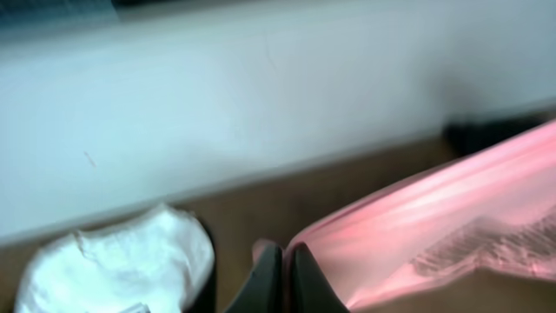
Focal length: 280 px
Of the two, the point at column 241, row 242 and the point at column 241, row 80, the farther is the point at column 241, row 242.
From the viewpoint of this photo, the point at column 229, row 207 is 63.9 centimeters away.
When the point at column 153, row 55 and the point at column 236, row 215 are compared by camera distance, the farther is the point at column 236, row 215.
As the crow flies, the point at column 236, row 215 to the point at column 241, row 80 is 29.3 centimeters.
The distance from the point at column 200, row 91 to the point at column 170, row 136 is 11.0 centimeters.
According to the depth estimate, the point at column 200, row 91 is 48.9 centimeters from the camera.
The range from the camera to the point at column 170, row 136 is 53.4 centimeters.
